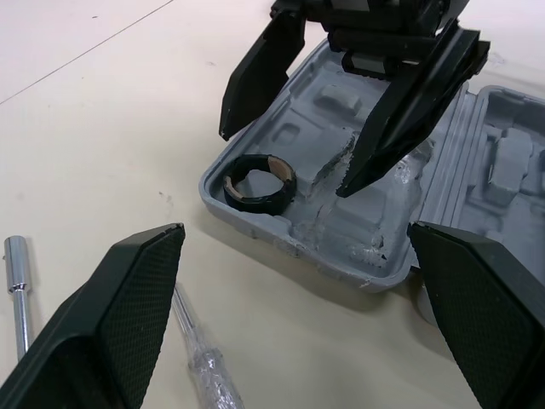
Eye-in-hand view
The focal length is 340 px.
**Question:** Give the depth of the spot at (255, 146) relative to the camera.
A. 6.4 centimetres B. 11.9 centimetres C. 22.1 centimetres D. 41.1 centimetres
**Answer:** C

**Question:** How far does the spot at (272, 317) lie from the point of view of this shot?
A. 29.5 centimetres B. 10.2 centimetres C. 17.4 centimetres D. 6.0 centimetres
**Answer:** C

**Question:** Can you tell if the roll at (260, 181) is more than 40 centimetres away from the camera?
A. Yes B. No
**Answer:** B

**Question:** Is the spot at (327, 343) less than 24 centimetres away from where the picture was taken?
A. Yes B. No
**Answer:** A

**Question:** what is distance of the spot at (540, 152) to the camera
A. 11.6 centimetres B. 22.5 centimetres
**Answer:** B

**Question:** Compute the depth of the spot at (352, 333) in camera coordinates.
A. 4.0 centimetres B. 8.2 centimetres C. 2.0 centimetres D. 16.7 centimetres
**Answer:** D

